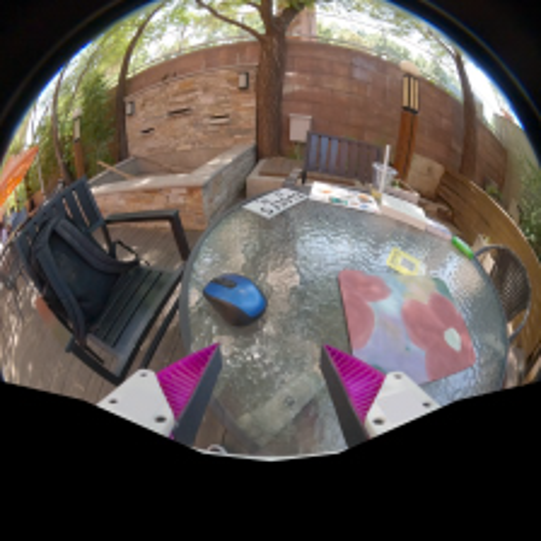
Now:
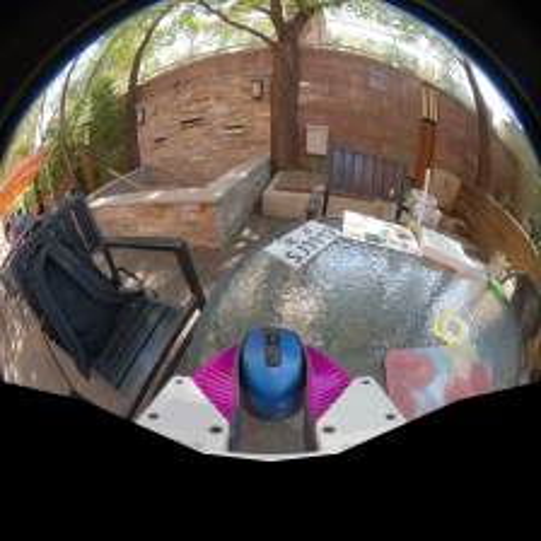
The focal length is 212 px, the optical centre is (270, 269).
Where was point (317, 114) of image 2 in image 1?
[301, 104]
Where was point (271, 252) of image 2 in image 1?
[247, 208]
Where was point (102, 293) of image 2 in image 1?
[101, 262]
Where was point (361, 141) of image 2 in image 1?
[343, 129]
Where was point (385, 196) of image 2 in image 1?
[362, 178]
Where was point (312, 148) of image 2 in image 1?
[295, 136]
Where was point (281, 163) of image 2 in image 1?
[265, 150]
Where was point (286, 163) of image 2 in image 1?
[269, 150]
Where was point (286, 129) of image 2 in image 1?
[270, 118]
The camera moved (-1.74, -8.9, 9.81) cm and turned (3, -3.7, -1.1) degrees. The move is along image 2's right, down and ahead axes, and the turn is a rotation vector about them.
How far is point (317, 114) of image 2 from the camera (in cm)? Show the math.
Same point in image 1: (301, 104)
Lens distortion: too large to triangulate
Depth by eye ≈ 244.1 cm
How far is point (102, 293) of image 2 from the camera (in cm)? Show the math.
Same point in image 1: (101, 262)
Lens distortion: too large to triangulate
Depth by eye ≈ 55.4 cm
